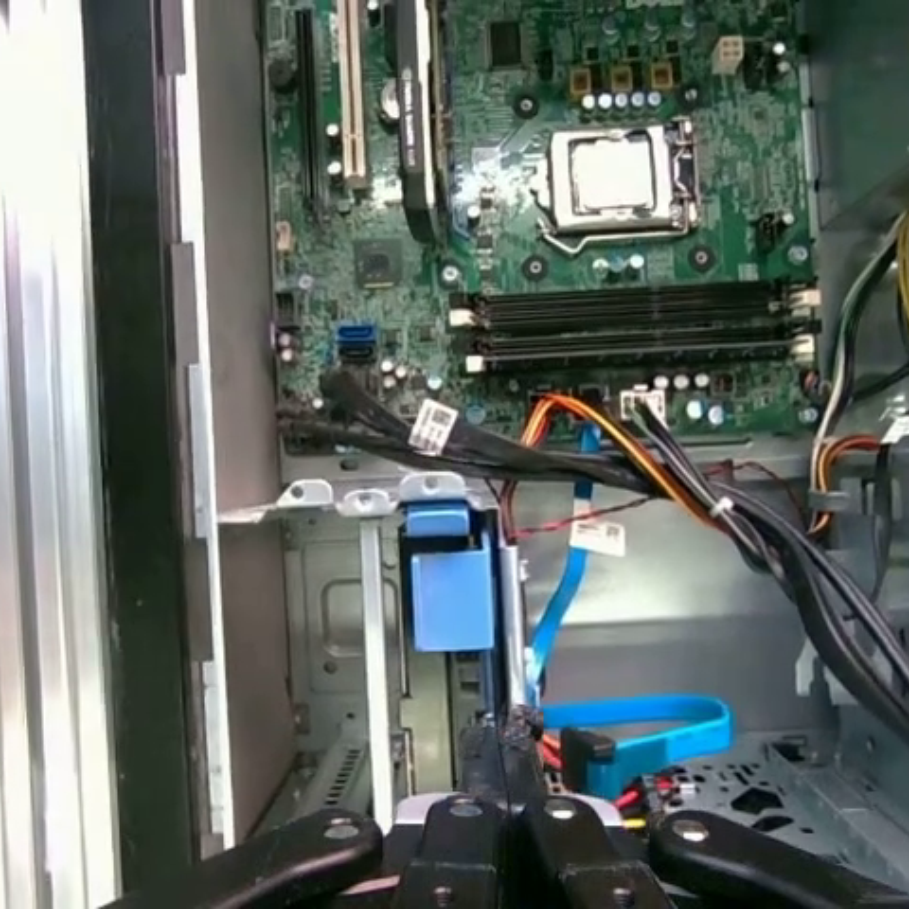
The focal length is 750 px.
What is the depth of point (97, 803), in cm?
36.1
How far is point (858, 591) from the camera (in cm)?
25.7
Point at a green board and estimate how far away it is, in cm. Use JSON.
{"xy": [748, 127], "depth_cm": 33.8}
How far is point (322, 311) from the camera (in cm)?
34.2
